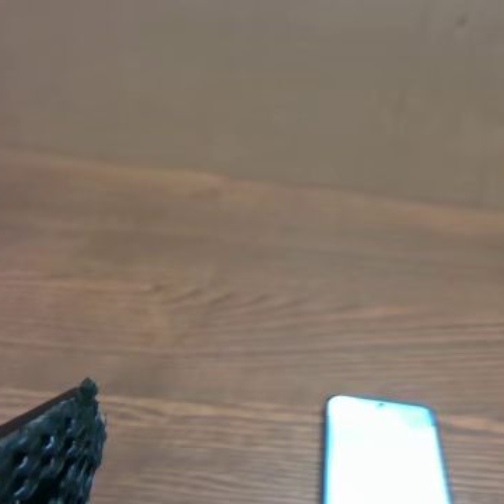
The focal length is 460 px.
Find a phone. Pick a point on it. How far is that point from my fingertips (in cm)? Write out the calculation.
Where the fingertips would meet: at (316, 414), depth ≈ 9.5 cm
Phone: at (385, 469), depth ≈ 28.2 cm
Ahead = object depth − fingertip depth = 28.2 − 9.5 = 18.7 cm
Right of the fingertips ≈ 4.1 cm
Down from the fingertips ≈ 10.1 cm
Total distance = √(ahead² + right² + down²) = √(18.7² + 4.1² + 10.1²) = 21.6 cm
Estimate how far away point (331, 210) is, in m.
0.574
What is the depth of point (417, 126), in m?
0.602
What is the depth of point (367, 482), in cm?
27.3
